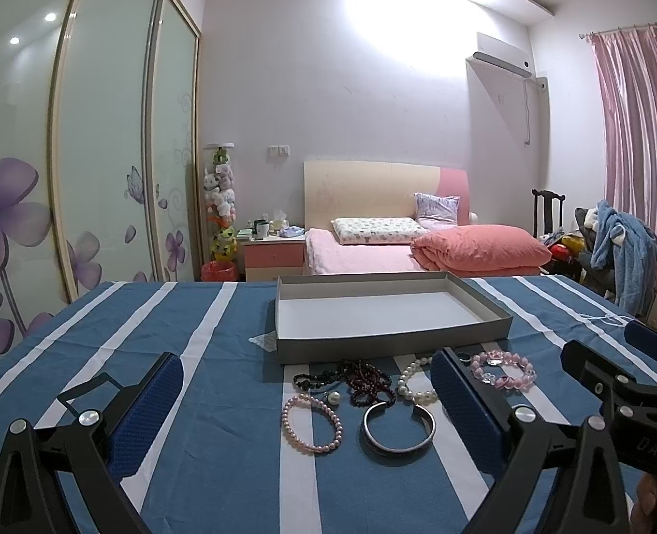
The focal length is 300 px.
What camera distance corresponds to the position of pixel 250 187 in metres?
2.165

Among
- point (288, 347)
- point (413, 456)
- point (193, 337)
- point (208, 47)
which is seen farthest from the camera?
point (208, 47)

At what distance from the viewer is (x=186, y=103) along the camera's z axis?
5.637 ft

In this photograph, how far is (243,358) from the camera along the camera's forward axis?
1.034 feet

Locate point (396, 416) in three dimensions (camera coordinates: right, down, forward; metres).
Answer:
(0.062, 0.131, 0.236)

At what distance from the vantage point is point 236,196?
85.39 inches

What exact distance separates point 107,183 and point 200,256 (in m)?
1.260

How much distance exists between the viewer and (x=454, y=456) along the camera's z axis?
7.32 inches

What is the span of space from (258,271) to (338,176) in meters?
0.917

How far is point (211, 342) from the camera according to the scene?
342mm

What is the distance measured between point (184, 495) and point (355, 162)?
2258mm

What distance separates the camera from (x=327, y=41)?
6.179 ft

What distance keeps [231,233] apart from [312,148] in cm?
88.2

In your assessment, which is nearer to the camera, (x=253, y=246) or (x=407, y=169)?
(x=253, y=246)

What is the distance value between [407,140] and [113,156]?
6.749 ft

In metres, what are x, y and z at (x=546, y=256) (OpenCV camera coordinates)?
(1.130, -0.053, 1.238)

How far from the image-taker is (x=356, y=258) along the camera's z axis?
1.646m

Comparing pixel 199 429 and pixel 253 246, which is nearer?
pixel 199 429

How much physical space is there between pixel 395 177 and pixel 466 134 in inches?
32.64

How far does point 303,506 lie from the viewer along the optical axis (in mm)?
150

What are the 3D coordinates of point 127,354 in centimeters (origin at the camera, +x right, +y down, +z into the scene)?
(-24.3, 10.8, 29.3)

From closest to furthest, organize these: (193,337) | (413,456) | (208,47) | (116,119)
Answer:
(413,456), (193,337), (116,119), (208,47)

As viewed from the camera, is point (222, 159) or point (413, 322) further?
point (222, 159)
